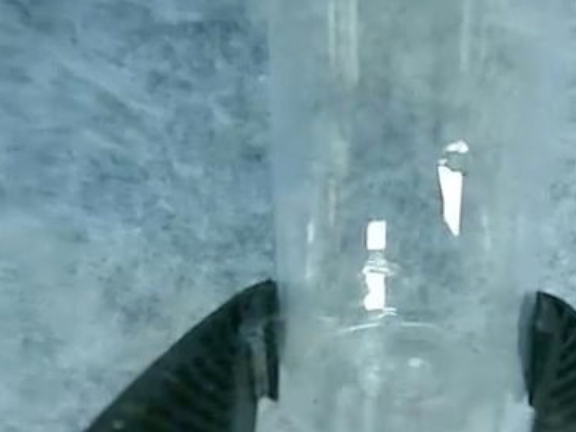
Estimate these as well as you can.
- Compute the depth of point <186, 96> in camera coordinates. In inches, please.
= 4.9
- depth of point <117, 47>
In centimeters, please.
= 12.3
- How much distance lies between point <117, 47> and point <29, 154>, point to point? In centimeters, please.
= 2.5
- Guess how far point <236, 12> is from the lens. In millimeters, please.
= 119
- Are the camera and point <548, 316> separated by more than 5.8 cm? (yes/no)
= yes
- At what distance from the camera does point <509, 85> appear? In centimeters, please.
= 12.0
